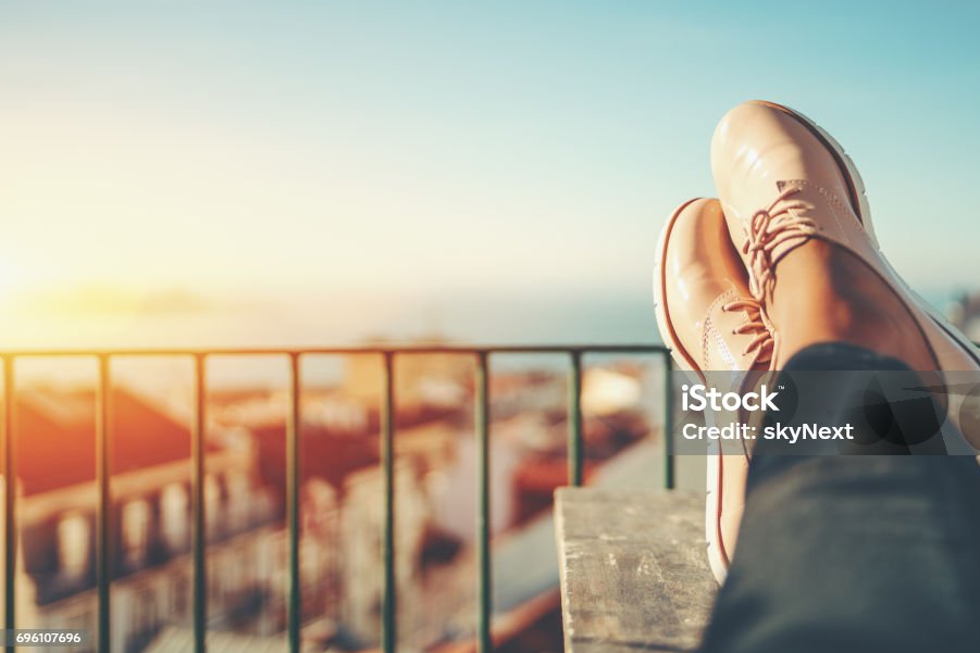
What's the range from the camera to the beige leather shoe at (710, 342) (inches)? Close to 21.4 inches.
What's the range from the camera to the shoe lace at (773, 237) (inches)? Close to 20.5 inches.
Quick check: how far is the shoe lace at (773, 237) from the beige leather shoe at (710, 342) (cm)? I'd say 7.8 centimeters.
